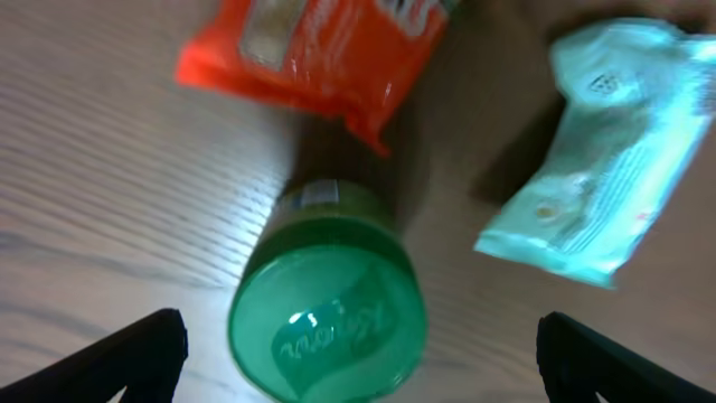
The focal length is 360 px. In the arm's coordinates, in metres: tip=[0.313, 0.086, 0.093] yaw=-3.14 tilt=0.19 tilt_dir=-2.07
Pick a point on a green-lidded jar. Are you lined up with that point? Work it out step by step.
Green-lidded jar: at (329, 322)
Going straight down, the gripper lands at: (351, 288)
Gap right in the picture ≈ -0.007 m
Gap up in the picture ≈ -0.013 m
Picture right, in the arm's axes = (cos(yaw), sin(yaw)) = (cos(-3.14), sin(-3.14)) = (-1.000, -0.002)
Picture up, in the arm's axes = (-sin(yaw), cos(yaw)) = (0.002, -1.000)
Move = gap right × picture right + gap up × picture up = -0.007 × (-1.000, -0.002) + (-0.013) × (0.002, -1.000) = (0.007, 0.013) m
Goal = tip + move = (0.313, 0.086) + (0.007, 0.013) = (0.320, 0.099) m
Distance to move = √(0.007² + 0.013²) = 0.015 m
Lined up (within 0.02 m)? 0.015 < 0.02, so yes
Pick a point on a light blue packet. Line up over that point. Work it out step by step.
Light blue packet: at (634, 73)
Going straight down, the gripper lands at: (351, 288)
Gap right in the picture ≈ 0.123 m
Gap up in the picture ≈ 0.070 m
Picture right, in the arm's axes = (cos(yaw), sin(yaw)) = (cos(-3.14), sin(-3.14)) = (-1.000, -0.002)
Picture up, in the arm's axes = (-sin(yaw), cos(yaw)) = (0.002, -1.000)
Move = gap right × picture right + gap up × picture up = 0.123 × (-1.000, -0.002) + 0.070 × (0.002, -1.000) = (-0.123, -0.070) m
Goal = tip + move = (0.313, 0.086) + (-0.123, -0.070) = (0.190, 0.016) m
Distance to move = √((-0.123)² + (-0.070)²) = 0.142 m
Lined up before the move (within 0.02 m)? 0.142 ≥ 0.02, so no
